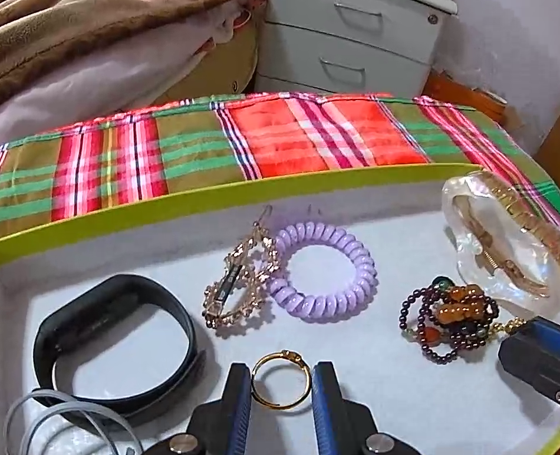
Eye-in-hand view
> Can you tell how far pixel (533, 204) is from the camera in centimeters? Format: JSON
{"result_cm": 24}
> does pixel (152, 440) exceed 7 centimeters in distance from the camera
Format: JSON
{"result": true}
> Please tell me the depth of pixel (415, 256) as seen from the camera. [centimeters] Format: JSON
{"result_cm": 18}
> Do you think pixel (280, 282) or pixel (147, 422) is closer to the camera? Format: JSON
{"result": "pixel (147, 422)"}
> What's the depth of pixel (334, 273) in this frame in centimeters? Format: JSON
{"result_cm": 16}
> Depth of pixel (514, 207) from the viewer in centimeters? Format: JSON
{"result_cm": 15}
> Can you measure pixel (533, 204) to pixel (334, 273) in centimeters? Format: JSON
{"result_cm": 20}
